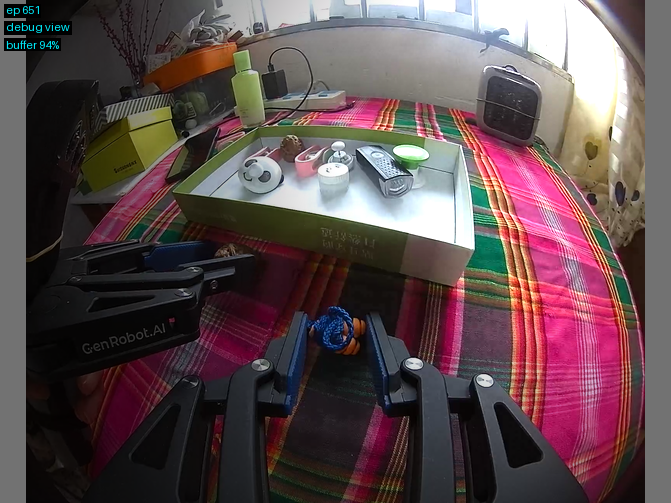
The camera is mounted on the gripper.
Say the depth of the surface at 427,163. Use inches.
8.6 inches

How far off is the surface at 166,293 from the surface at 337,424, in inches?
3.7 inches

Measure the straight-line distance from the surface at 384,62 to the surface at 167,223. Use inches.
23.0 inches

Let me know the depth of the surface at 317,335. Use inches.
4.3 inches

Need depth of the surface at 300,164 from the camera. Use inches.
8.4 inches

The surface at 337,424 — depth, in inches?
3.7 inches

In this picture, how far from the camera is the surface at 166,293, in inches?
2.8 inches

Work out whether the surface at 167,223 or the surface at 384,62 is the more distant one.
the surface at 384,62

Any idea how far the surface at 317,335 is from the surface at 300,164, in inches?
6.6 inches

